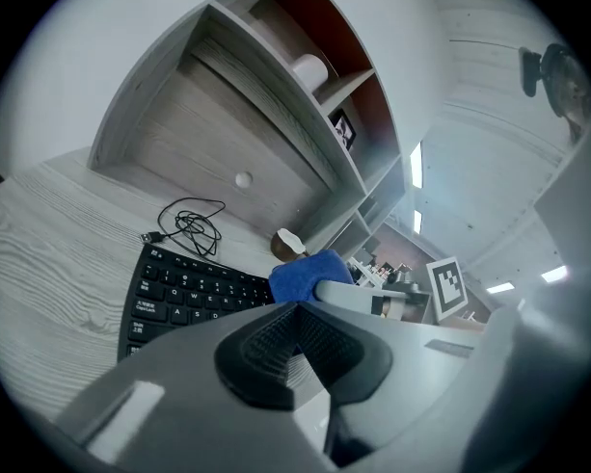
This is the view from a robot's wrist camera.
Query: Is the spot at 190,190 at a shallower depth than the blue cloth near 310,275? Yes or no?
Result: no
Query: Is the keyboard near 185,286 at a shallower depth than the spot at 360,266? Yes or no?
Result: yes
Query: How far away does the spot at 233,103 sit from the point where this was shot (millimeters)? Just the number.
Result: 255
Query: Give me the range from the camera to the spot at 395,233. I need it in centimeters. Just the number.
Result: 463.5
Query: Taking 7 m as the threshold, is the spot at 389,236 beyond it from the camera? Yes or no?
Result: no
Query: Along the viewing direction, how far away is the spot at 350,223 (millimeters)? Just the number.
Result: 749
